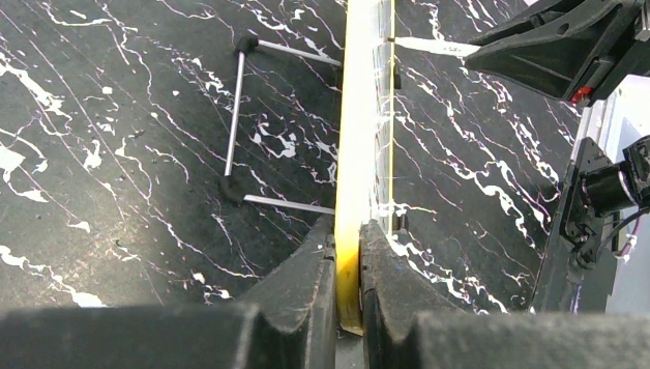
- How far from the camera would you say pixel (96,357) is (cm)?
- ~3.5 centimeters
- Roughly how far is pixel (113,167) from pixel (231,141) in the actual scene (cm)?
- ~8.9 centimeters
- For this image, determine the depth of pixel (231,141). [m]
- ~0.370 meters
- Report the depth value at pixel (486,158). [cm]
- ~52.6 centimeters
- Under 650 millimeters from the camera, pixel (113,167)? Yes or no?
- Yes
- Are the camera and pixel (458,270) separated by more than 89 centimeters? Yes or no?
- No
